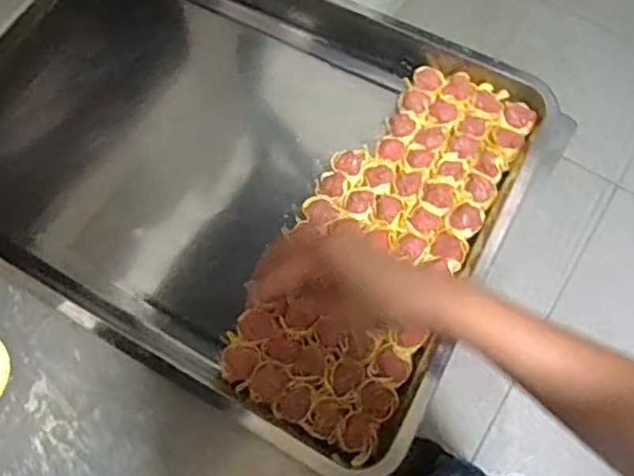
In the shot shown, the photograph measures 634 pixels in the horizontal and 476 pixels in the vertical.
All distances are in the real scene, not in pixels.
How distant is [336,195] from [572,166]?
1086 mm

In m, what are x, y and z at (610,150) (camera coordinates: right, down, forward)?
(0.811, -0.243, 1.704)

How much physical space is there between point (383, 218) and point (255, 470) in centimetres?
23.4

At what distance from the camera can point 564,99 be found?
176.4cm

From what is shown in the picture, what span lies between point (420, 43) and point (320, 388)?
33.7 centimetres

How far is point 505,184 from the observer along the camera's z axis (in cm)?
55.7

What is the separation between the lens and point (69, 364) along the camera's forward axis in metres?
0.548

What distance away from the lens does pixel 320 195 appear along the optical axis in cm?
56.0

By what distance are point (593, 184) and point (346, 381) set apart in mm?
1164

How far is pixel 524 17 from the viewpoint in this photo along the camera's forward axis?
1.752 meters

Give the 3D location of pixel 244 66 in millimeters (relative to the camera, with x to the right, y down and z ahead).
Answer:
(-133, -316, 1116)

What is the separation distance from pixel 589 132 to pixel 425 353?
1.444 meters

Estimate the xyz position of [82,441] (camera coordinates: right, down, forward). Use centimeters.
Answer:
(-19.4, 16.7, 52.9)

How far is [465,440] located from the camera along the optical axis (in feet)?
4.306

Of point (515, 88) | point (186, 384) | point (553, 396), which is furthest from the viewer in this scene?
point (515, 88)

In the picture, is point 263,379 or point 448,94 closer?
point 263,379

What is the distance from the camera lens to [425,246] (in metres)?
0.542

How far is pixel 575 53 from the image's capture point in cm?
172.4

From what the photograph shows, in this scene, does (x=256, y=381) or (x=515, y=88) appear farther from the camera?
(x=515, y=88)

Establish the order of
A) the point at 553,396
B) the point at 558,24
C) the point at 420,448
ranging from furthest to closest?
the point at 558,24 > the point at 420,448 > the point at 553,396

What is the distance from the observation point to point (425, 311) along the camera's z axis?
0.406m

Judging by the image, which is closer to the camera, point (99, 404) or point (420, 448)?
point (99, 404)

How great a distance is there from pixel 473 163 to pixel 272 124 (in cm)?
67.4
